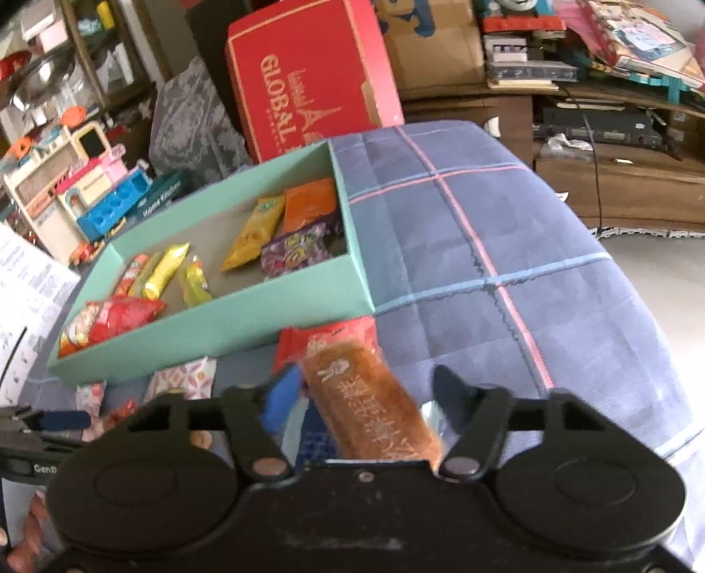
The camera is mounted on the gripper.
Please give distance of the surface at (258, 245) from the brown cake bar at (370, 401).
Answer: 226 millimetres
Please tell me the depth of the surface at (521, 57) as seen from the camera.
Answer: 517 millimetres
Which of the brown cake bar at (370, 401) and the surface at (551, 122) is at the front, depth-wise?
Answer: the brown cake bar at (370, 401)
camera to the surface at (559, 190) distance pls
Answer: 679 millimetres
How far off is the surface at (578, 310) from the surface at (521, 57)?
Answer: 641 millimetres
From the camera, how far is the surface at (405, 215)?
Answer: 312 millimetres
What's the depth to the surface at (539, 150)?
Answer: 653 millimetres
